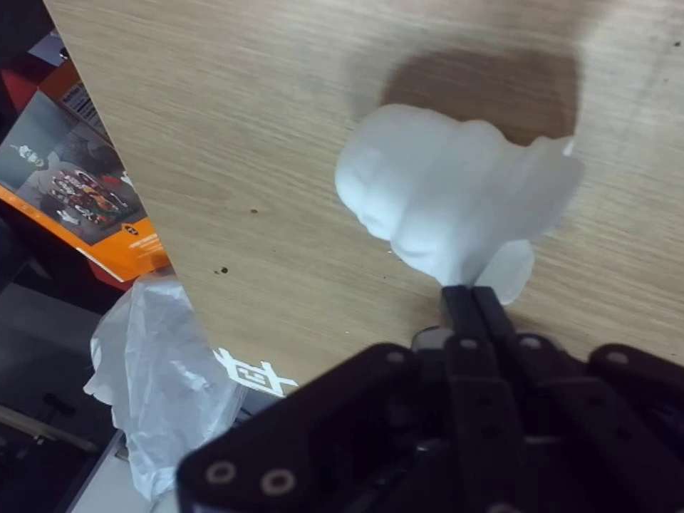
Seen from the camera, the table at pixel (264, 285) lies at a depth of 39 cm.
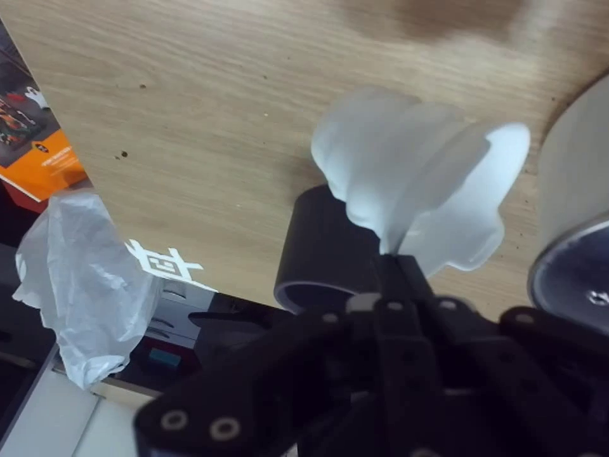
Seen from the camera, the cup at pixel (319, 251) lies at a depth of 32 cm.
